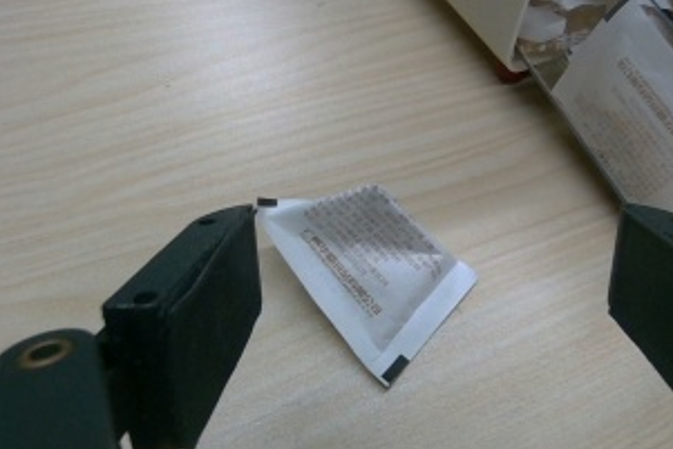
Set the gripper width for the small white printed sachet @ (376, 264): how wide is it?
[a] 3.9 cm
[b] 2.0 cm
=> [a]
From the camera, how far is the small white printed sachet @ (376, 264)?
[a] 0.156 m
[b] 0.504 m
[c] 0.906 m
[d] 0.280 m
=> [a]
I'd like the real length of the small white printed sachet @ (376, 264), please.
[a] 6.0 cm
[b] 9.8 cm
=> [a]
